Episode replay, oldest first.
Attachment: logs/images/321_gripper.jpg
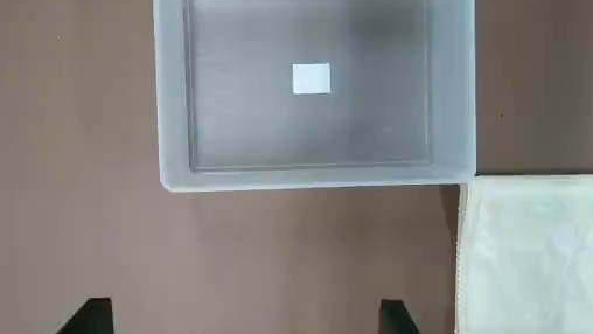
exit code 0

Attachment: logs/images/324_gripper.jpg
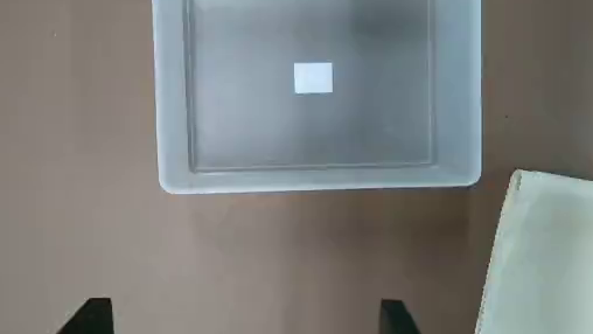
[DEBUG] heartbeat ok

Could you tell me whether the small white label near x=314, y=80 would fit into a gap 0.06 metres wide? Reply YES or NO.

YES

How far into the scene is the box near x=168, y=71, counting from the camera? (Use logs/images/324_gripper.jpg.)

The camera is separated from the box near x=168, y=71 by 0.471 metres.

